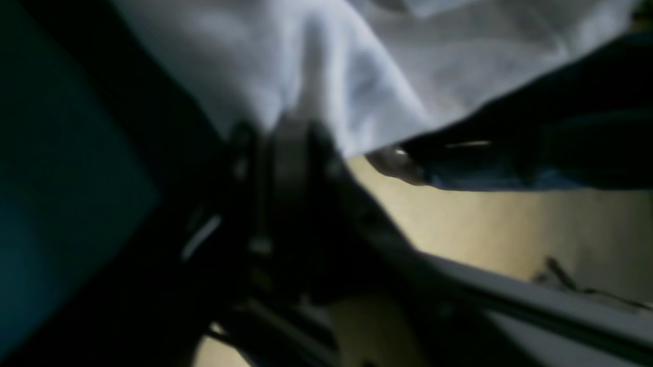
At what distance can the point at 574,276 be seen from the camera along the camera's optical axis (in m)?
2.100

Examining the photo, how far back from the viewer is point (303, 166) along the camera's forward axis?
10.3 centimetres

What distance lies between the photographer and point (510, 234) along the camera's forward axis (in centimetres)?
171.5

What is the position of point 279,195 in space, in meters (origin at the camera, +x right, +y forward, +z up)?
(-0.011, 0.100, -0.003)

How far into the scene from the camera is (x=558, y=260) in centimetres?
198.7

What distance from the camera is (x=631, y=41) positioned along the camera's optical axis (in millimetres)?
782

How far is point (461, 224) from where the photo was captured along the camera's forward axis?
59.52 inches

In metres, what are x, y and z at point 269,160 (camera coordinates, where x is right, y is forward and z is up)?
(-0.014, 0.103, 0.005)

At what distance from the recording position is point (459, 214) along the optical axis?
4.938ft

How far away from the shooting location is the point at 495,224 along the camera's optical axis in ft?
5.397

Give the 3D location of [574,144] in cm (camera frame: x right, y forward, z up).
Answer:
(45.9, 86.1, 7.3)

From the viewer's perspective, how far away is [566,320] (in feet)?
0.501
